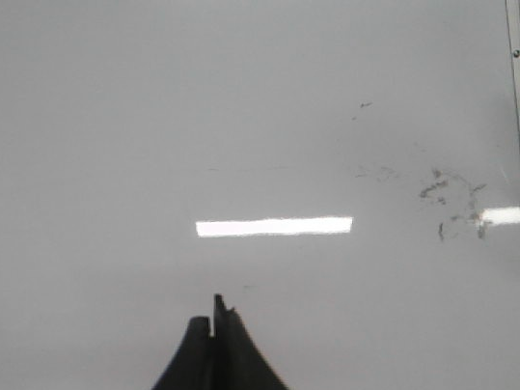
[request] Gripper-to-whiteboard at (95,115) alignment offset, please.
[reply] left: 4.0 in, up: 0.5 in
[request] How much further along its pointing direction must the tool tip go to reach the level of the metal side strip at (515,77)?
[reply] around 12.3 in
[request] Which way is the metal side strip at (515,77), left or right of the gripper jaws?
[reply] right
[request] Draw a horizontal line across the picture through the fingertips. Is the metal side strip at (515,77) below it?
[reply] no
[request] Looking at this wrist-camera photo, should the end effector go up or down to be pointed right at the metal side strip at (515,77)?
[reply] up
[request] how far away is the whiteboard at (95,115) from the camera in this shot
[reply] around 16.2 in
